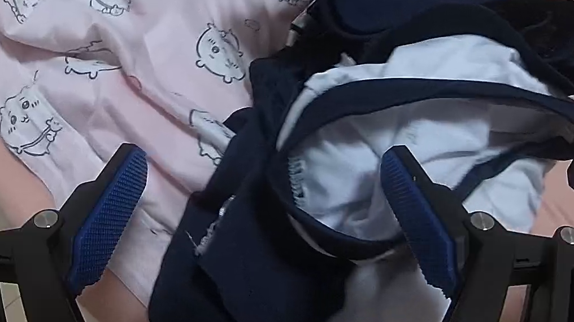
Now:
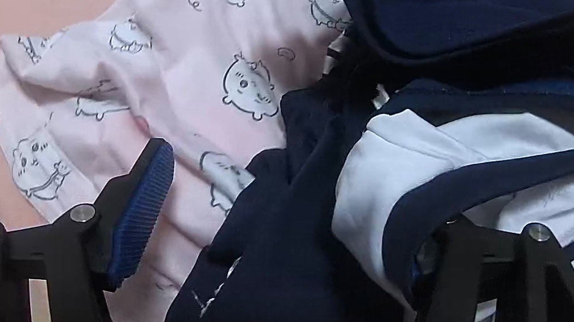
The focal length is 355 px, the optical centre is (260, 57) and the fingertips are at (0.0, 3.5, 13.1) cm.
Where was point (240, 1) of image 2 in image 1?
out of view
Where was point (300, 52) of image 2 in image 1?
[264, 24]
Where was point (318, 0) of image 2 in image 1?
out of view
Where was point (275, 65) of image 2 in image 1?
[243, 35]
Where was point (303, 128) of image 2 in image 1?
[272, 91]
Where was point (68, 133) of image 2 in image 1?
[60, 90]
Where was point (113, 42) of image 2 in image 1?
[94, 4]
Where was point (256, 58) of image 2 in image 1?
[225, 27]
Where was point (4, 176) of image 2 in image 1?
out of view
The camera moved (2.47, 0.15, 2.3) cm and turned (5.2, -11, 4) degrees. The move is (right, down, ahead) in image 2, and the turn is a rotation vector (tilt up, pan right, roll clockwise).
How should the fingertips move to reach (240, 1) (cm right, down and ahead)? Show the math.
Same point in image 1: out of view, so can't triangulate
Depth ≈ 23.5 cm
Right of the camera = (x − centre x) × depth / focal length = (240 − 260) × 23.5 / 355 = -1.3 cm
Down from the camera = (y − centre y) × depth / focal length = (1 − 57) × 23.5 / 355 = -3.7 cm
Offset = (right, down, depth) − fingertips = (-1.3, -3.7, 23.5) − (0.0, 3.5, 13.1) = (-1.3, -7.2, 10.4) cm
Would closing now pinch that exact spot? no
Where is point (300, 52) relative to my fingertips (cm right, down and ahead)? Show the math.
Same point in image 1: (264, 24)
Lens distortion: small
Corrected for the turn = (264, 24) rotated by (-5.2, 11, -4) degrees = (332, 53)
Disparity in x = 332 − 300 = 32 px
Pixels from centre = 332 − 260 = 72 px
Depth = (focal length × move right − pixels from centre × move ahead) / disparity = (355 × 2.47 − 72 × 2.3) / 32 = (876.85 − 165.6) / 32 = 711.25 / 32 = 22.2 cm
Right of the camera = (x − centre x) × depth / focal length = (300 − 260) × 22.2 / 355 = 2.5 cm
Down from the camera = (y − centre y) × depth / focal length = (52 − 57) × 22.2 / 355 = -0.3 cm
Offset = (right, down, depth) − fingertips = (2.5, -0.3, 22.2) − (0.0, 3.5, 13.1) = (2.5, -3.8, 9.1) cm
Would closing now pinch that exact spot? no
